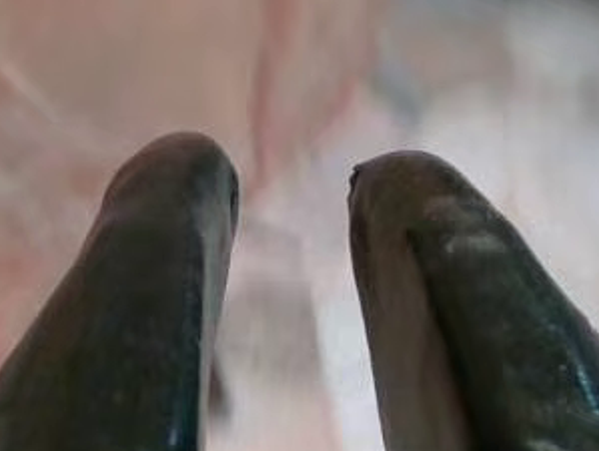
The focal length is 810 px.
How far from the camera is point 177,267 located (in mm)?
72

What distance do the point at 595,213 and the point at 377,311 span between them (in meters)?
0.968

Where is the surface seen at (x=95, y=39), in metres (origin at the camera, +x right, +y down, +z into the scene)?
(-0.086, -0.079, 0.331)

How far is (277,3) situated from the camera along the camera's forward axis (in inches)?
17.72

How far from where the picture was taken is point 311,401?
2.689ft

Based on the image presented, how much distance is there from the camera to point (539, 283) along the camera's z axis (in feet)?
0.229

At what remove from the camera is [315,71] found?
22.33 inches

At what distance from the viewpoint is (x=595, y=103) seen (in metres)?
1.086

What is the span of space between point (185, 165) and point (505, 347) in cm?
4.6

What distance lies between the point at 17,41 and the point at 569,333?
0.888 ft

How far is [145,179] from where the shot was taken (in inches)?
3.63

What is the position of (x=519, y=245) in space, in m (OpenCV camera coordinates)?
(0.020, 0.002, 0.076)

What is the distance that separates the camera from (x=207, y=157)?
10.0 cm

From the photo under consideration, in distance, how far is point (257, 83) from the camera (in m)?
0.500

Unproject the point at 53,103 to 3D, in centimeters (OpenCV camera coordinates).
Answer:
(-10.6, -5.3, 33.8)
